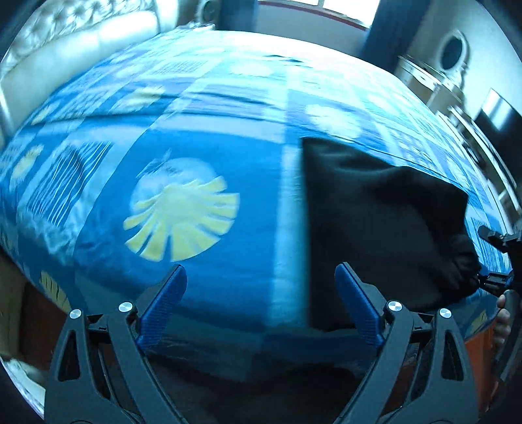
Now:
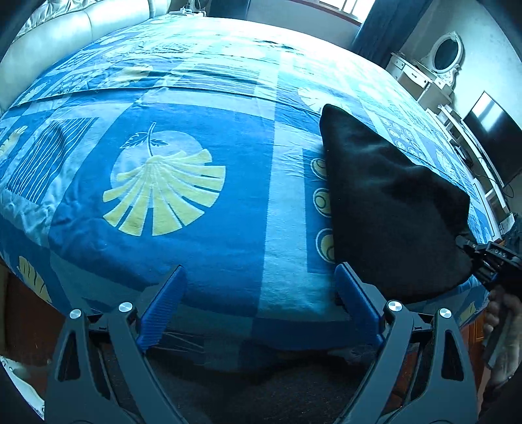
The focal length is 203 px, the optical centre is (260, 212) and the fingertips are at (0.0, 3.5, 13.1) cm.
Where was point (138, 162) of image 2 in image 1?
[156, 191]
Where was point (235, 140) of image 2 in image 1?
[245, 167]
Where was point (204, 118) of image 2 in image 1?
[215, 145]
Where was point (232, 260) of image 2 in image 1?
[243, 283]
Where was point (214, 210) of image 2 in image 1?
[228, 237]
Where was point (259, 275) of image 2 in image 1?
[267, 297]
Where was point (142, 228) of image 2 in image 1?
[162, 254]
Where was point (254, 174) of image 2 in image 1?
[264, 201]
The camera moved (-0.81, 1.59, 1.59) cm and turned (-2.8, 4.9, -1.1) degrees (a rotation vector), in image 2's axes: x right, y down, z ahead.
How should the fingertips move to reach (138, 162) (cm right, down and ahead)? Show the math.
Same point in image 1: (156, 191)
Lens distortion: too large to triangulate
Depth ≈ 18.1 cm
Right of the camera ≈ -12.9 cm
Down from the camera ≈ -5.2 cm
From the fingertips = (right, down, depth) - fingertips = (-12.9, -5.2, 18.1) - (0.0, 3.5, 13.1) = (-12.9, -8.7, 5.0) cm
Would the fingertips close on that exact spot? no
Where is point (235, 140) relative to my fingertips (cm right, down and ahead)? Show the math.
Same point in image 1: (245, 167)
Lens distortion: too large to triangulate
Depth ≈ 22.4 cm
Right of the camera ≈ -3.0 cm
Down from the camera ≈ -8.3 cm
From the fingertips = (right, down, depth) - fingertips = (-3.0, -8.3, 22.4) - (0.0, 3.5, 13.1) = (-3.0, -11.8, 9.3) cm
Would the fingertips close on that exact spot? no
